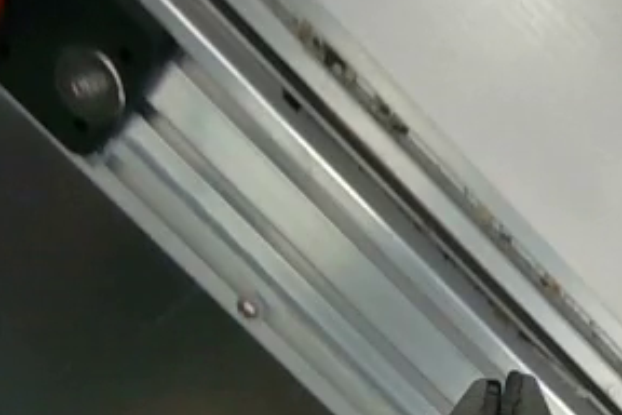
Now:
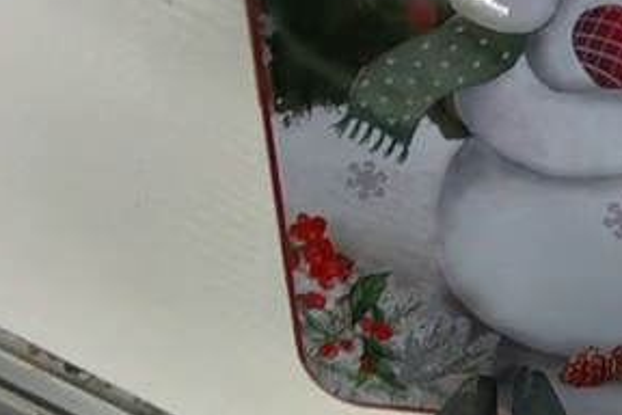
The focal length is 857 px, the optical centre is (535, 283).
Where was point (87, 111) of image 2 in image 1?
out of view
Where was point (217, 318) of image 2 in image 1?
[478, 53]
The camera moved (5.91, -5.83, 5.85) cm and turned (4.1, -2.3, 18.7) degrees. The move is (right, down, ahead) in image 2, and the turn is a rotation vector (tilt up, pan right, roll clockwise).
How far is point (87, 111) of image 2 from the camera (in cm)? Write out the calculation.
In image 1: out of view, so can't triangulate
Depth by eye ≈ 21.1 cm
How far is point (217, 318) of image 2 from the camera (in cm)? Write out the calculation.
In image 1: (478, 53)
Lens distortion: small
Corrected for the turn = (478, 53) rotated by (-4.1, 2.3, -18.7) degrees = (453, 141)
Shift in x = 453 - 217 = 236 px
Pixels from centre = 453 - 535 = -82 px
Depth = (focal length * move right - pixels from centre * move ahead) / shift = (857 * 5.91 - (-82) * 5.85) / 236 = (5064.87 - (-479.7)) / 236 = 5544.57 / 236 = 23.5 cm
